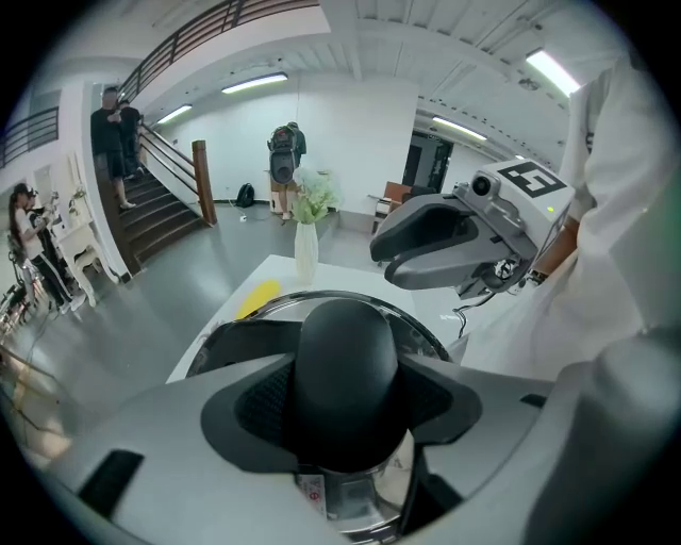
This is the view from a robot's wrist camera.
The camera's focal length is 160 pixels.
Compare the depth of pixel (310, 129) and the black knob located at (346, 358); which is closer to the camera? the black knob located at (346, 358)
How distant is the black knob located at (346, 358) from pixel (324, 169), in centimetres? 317.1 centimetres
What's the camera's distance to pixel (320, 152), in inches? 95.0 inches
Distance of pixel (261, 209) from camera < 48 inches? no
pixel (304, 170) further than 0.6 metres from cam no
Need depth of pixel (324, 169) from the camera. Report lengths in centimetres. 257.6 centimetres
